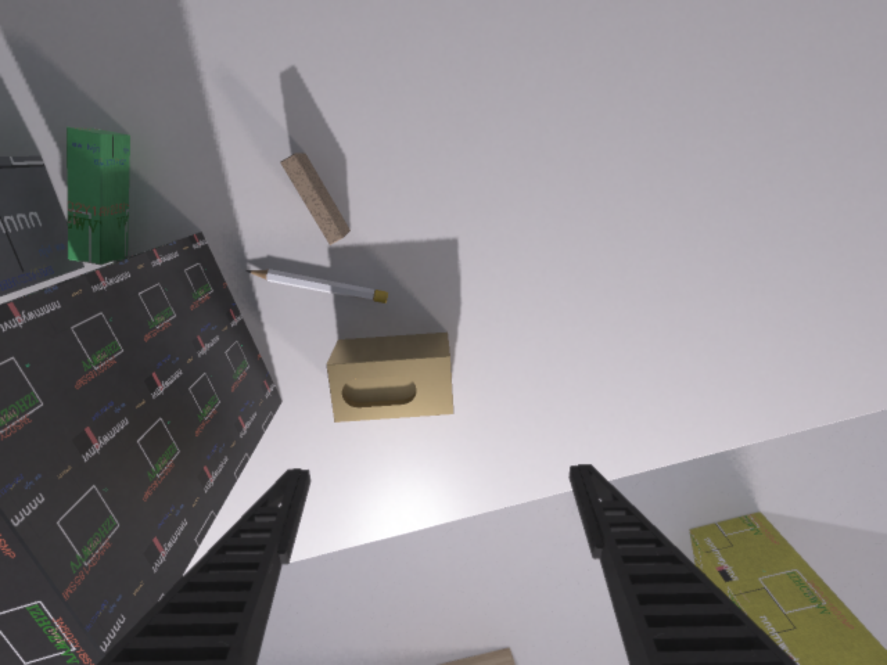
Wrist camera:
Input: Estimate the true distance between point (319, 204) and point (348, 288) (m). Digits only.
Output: 0.072
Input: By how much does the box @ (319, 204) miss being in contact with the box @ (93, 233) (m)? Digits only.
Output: 0.114
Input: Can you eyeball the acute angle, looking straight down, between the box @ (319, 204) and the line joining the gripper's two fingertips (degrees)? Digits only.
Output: 63
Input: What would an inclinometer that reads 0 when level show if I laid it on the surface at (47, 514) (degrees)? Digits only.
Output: 90
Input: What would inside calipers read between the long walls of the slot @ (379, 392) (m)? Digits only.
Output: 0.023
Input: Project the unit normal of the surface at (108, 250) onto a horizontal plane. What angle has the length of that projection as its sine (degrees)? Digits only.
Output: 89
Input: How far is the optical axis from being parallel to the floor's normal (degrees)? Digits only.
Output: 19
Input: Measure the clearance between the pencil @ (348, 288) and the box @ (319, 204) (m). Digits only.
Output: 0.033
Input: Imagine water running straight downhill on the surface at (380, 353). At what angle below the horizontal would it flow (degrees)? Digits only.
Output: 89
